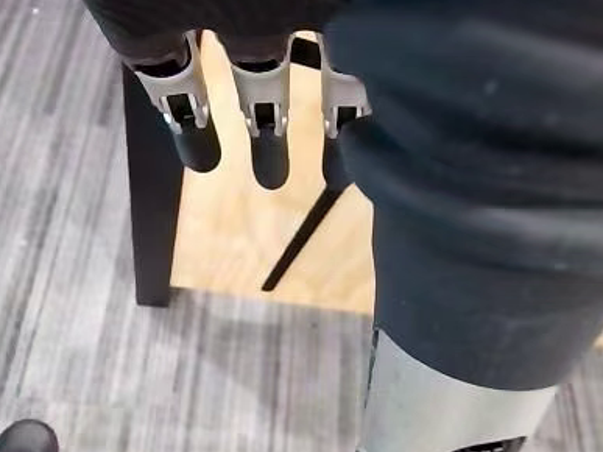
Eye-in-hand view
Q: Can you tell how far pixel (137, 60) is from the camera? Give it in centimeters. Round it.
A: 11
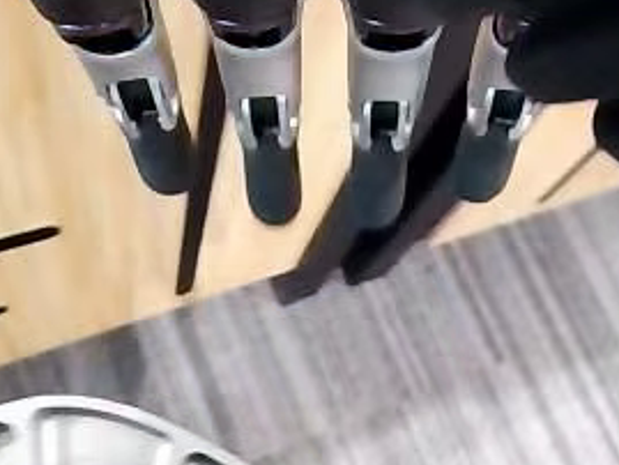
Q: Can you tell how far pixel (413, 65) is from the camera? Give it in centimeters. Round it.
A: 13
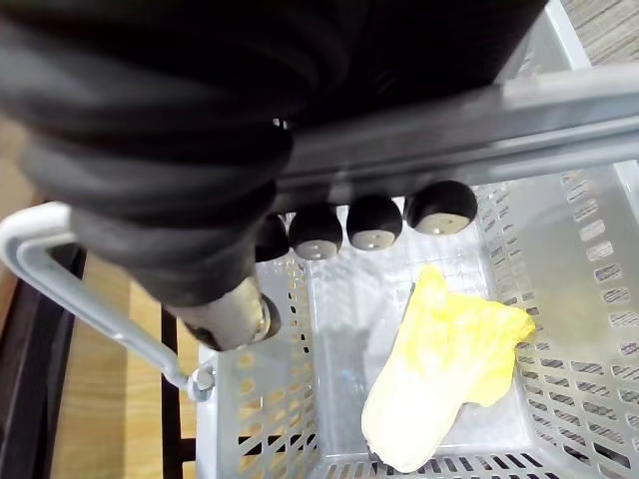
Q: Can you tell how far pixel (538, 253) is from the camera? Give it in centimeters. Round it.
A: 24
